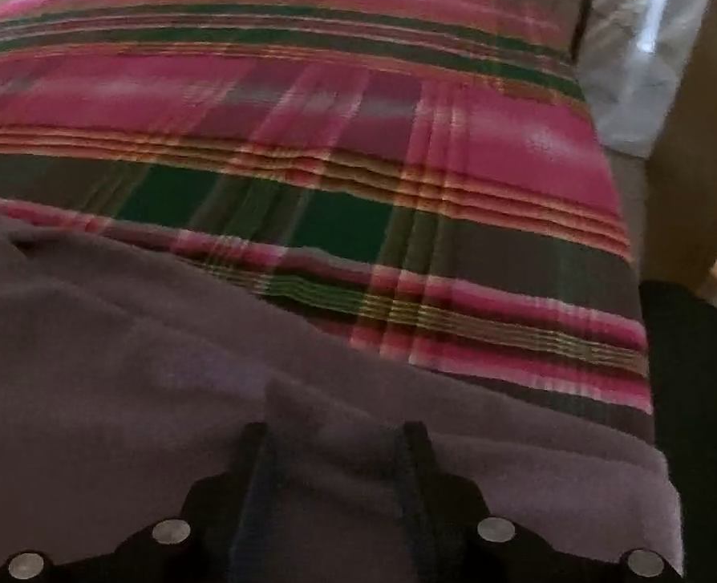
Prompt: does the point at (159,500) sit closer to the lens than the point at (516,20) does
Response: Yes.

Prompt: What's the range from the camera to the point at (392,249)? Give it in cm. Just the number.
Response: 19

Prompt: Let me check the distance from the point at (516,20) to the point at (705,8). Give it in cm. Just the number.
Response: 137

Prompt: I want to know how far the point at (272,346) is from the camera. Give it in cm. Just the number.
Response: 14

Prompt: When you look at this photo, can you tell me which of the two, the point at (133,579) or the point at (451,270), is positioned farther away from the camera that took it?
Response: point at (451,270)

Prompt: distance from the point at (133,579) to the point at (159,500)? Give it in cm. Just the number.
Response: 5

